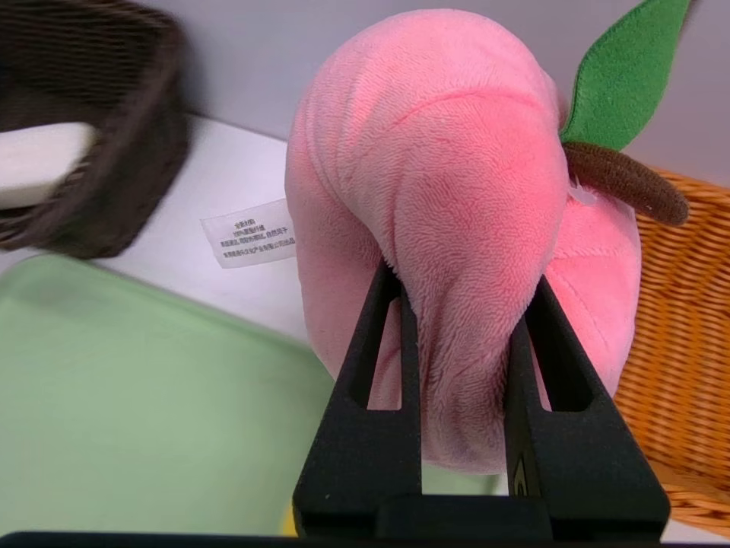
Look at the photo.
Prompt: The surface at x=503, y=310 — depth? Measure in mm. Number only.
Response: 86

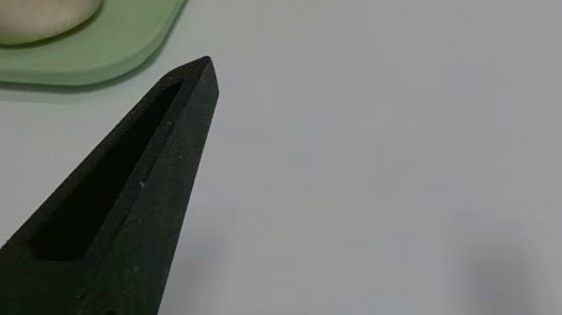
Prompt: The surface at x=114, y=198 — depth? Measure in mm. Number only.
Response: 93

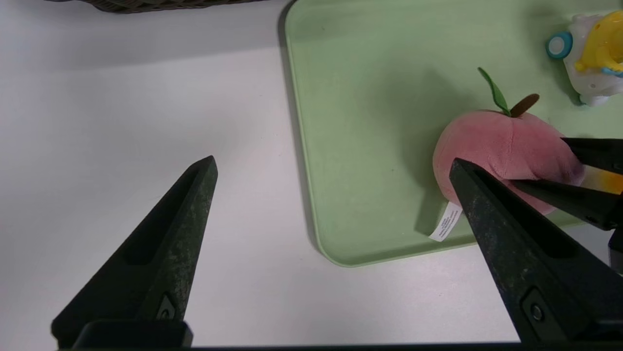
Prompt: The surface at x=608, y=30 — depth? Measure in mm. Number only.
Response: 289

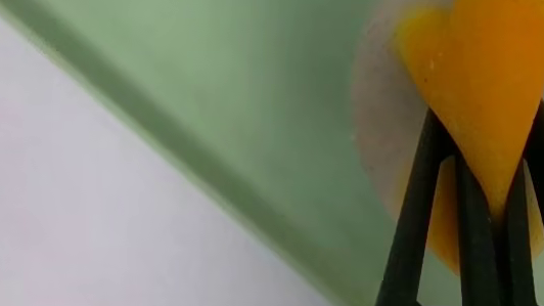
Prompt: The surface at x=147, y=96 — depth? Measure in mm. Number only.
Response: 221

